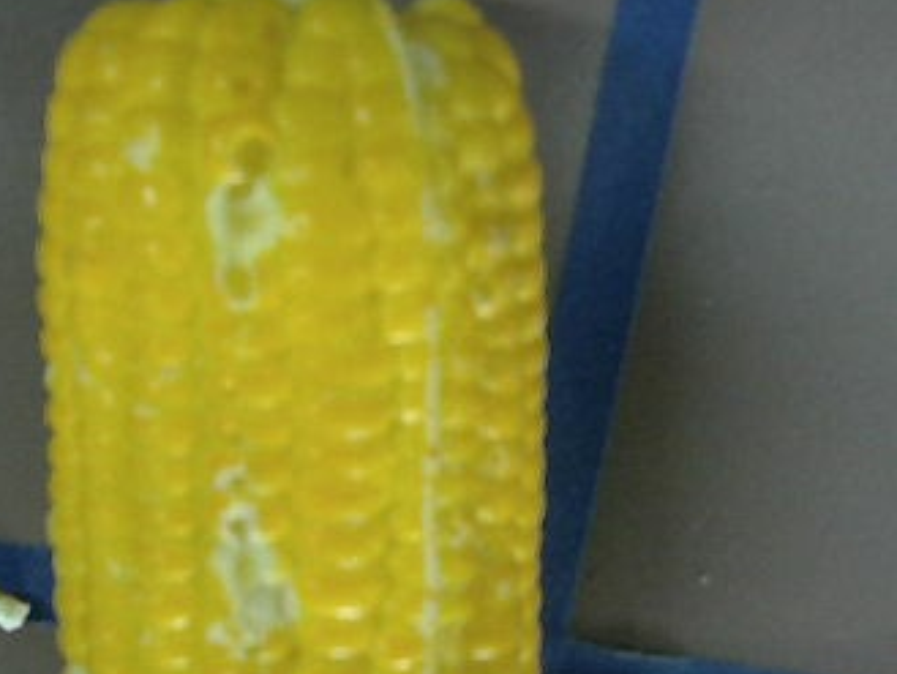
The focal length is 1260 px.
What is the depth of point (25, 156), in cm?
15.6
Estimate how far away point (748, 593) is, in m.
0.165
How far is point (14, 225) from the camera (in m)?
0.157
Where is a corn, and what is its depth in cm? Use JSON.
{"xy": [293, 489], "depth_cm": 11.3}
